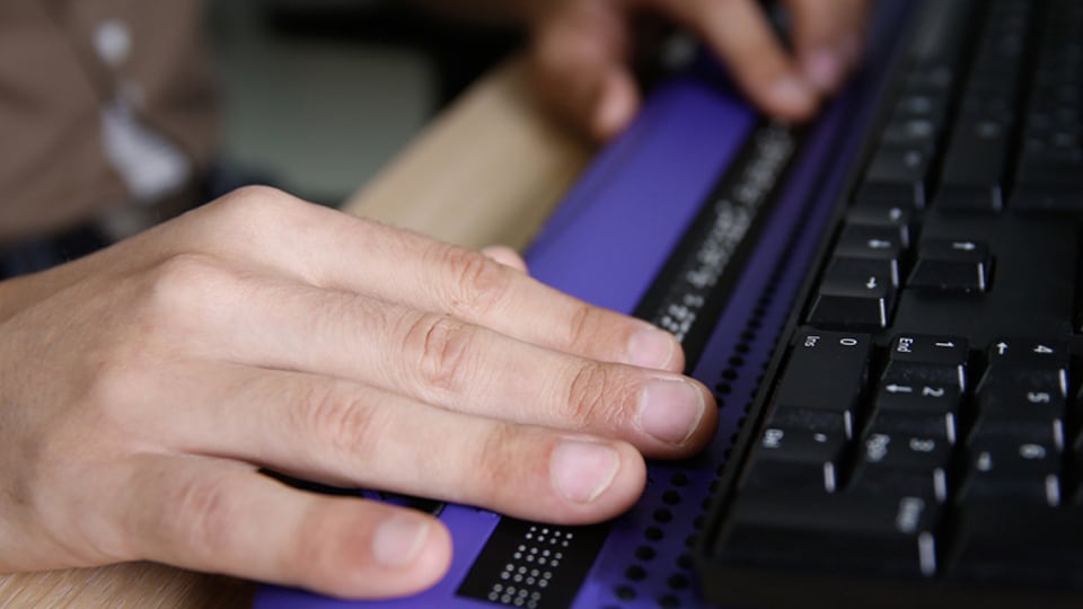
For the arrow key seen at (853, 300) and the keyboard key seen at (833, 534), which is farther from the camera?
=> the arrow key
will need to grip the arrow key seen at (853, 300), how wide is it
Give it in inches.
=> roughly 0.6 in
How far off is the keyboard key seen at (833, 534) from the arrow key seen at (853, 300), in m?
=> roughly 0.065 m
